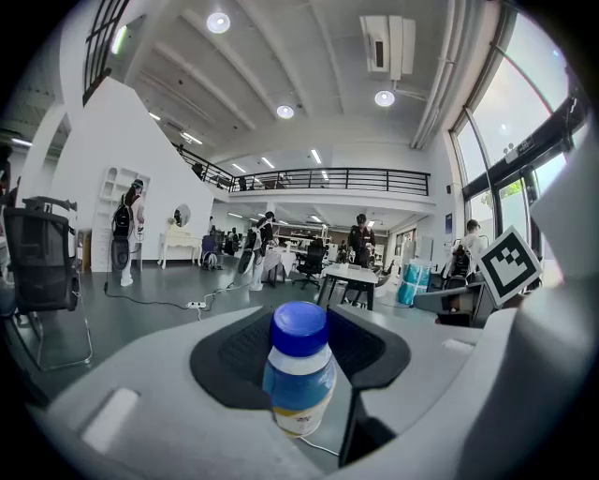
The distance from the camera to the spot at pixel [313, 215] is 6.63 meters.
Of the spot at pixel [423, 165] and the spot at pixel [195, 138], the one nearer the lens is the spot at pixel [423, 165].
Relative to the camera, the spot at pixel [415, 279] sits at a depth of 2.50 meters.
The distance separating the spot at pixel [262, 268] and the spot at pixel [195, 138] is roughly 8.28 meters.
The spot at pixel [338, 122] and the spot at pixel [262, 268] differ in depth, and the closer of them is the spot at pixel [262, 268].
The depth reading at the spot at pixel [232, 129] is 5.77 meters.
